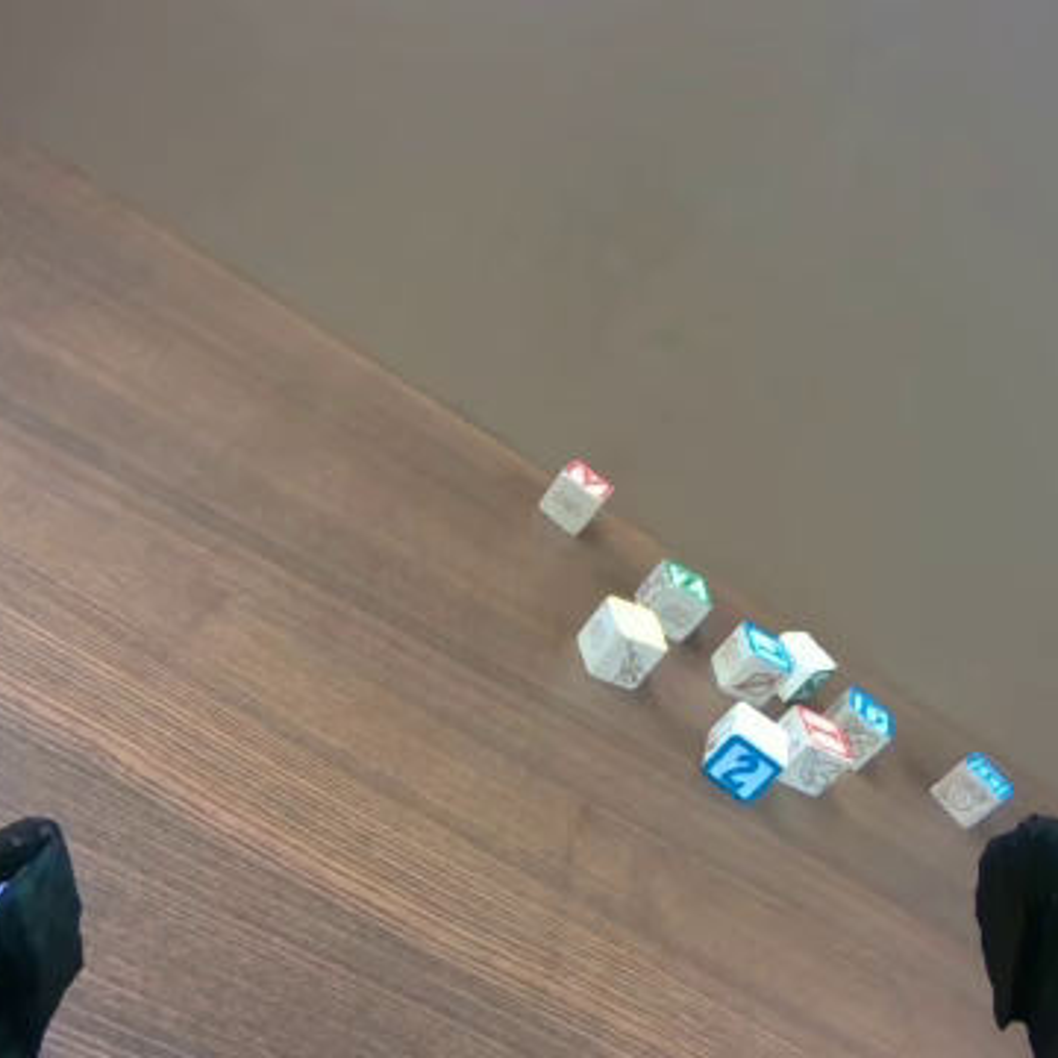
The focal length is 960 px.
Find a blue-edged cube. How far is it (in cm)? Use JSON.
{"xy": [750, 750], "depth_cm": 45.0}
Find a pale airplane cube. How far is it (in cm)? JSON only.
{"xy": [580, 489], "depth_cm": 57.1}
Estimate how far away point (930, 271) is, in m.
0.551
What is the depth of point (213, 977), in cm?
25.1
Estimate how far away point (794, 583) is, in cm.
65.3
